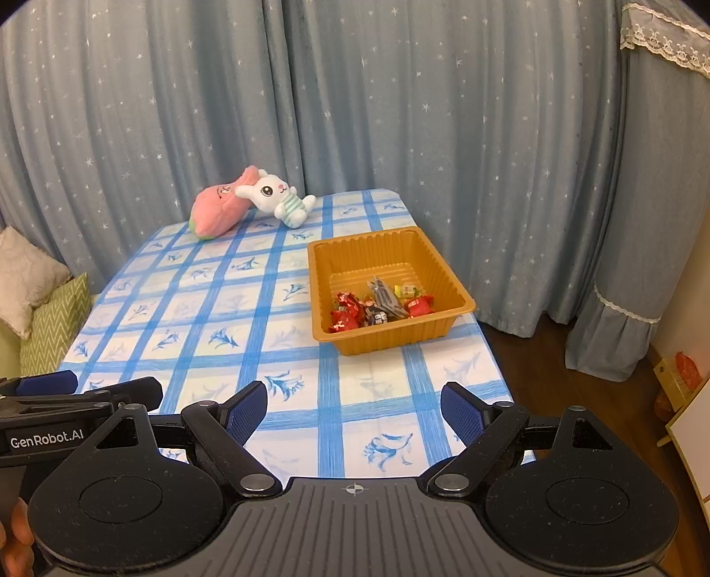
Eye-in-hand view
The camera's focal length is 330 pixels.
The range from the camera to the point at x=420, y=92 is 836 mm.
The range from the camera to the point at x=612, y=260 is 961 mm.
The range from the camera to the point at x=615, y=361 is 1091 mm.
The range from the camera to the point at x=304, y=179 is 998 mm.
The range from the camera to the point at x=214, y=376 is 451 mm.
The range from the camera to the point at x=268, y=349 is 487 mm.
